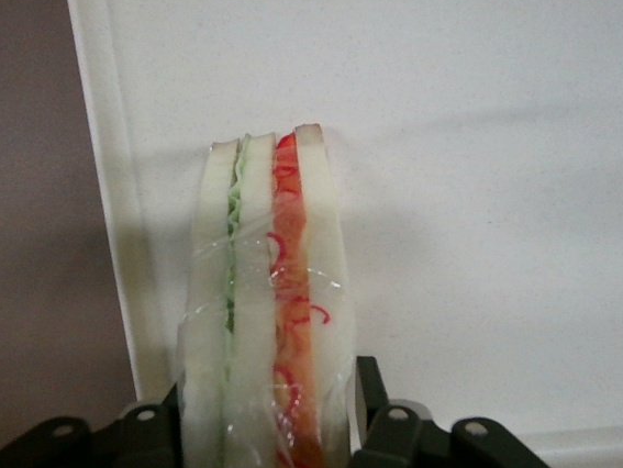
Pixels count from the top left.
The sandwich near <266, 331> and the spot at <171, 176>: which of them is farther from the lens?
The spot at <171, 176>
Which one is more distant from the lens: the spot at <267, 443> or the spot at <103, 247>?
The spot at <103, 247>
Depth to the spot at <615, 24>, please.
17.4cm
